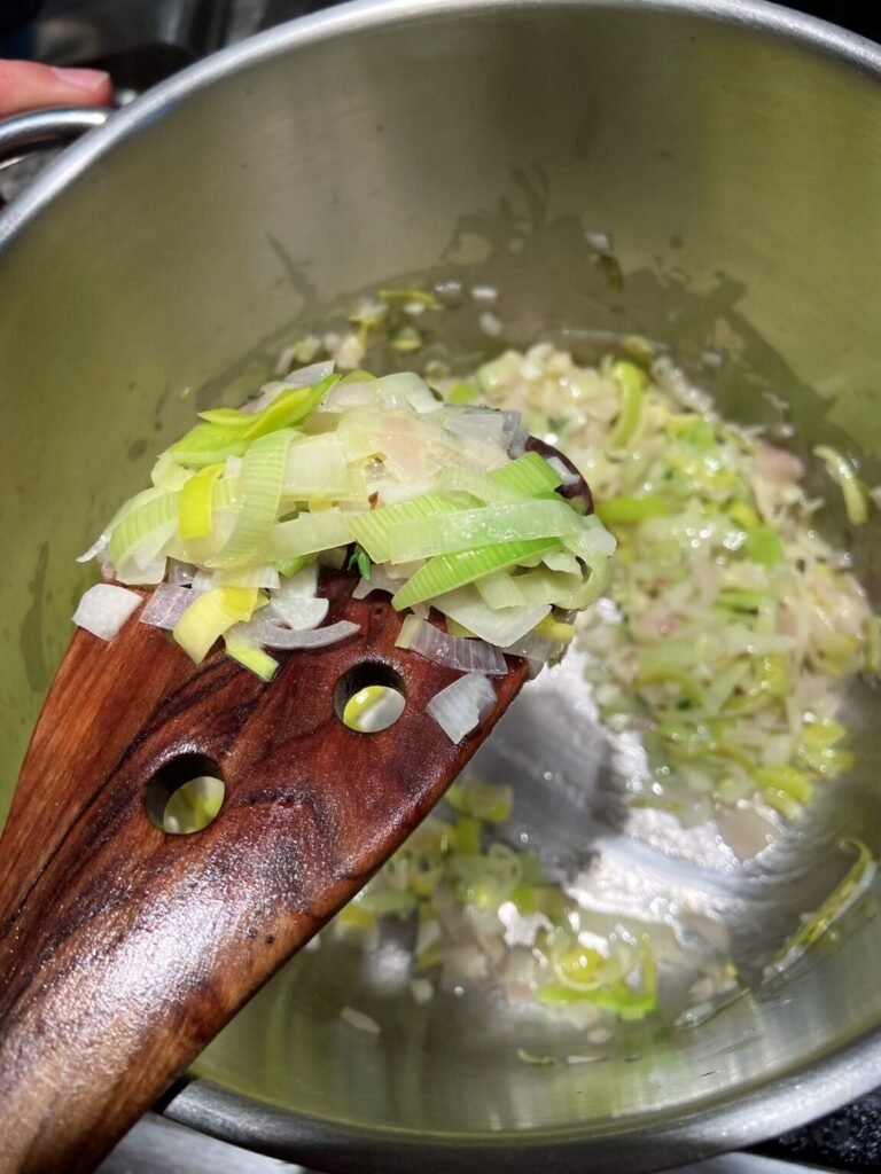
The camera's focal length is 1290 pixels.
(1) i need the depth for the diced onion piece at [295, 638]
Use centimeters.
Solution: 16.5 centimeters
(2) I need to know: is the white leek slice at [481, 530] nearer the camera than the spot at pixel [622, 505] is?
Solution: Yes
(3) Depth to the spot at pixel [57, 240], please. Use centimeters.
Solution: 18.9 centimeters
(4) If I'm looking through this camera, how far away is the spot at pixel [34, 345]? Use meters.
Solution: 0.191 meters
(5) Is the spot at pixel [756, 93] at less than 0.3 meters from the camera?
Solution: Yes
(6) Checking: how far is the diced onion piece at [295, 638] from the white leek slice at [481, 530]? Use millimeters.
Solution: 28 millimeters
